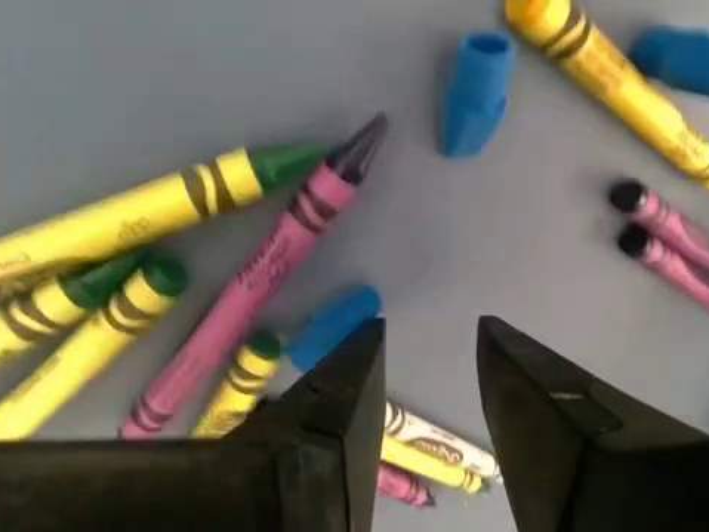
What left-right shift would put the TCP in line with the yellow crayon @ (253,369)? left: 0.039 metres
the depth at the yellow crayon @ (253,369)? approx. 0.105 metres
How far left or right, up or down, and forward or back must the fingertips move to reach the purple crayon @ (641,205)? right: 0.053 metres, up: 0.027 metres and forward: 0.021 metres
wrist cam: the yellow crayon @ (253,369) above or below the jaws' center line, how far down: 0.003 metres
